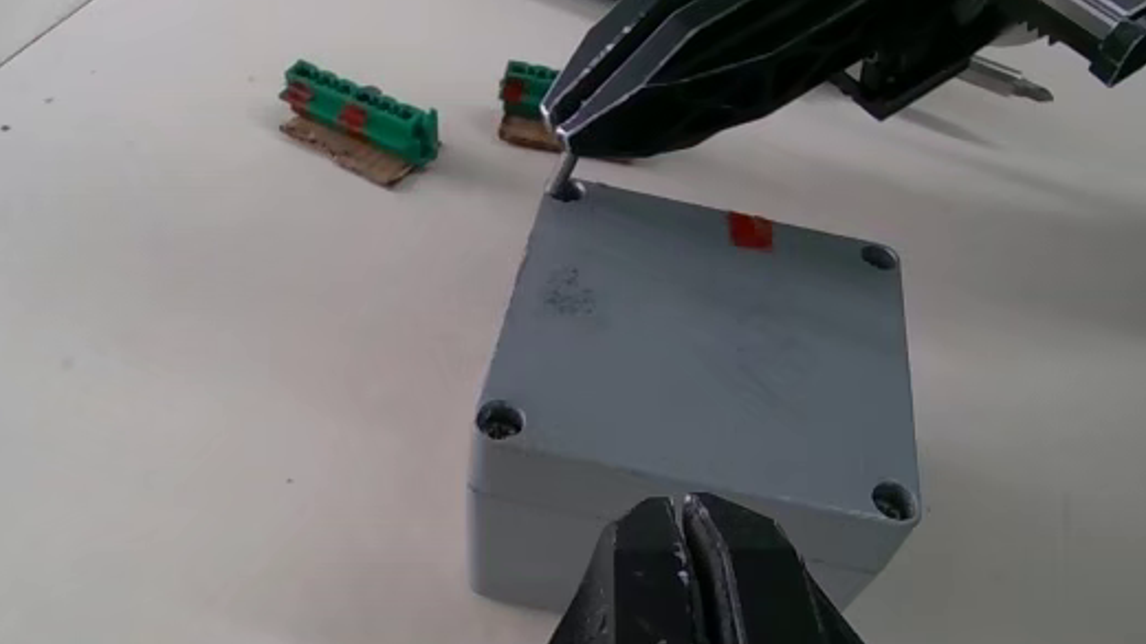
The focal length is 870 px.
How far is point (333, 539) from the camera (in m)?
0.188
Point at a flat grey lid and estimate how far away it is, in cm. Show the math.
Pixel: (709, 372)
Endpoints: (508, 310), (910, 387)
Size in pixels = sqrt((910 - 508)^2 + (387 - 310)^2) = 409 px
Physical size ≈ 7.5 cm
Depth = focal length * physical size / size in pixels = 870 * 7.5 / 409 = 16.0 cm
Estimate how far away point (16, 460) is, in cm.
18.7
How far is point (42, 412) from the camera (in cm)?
19.5
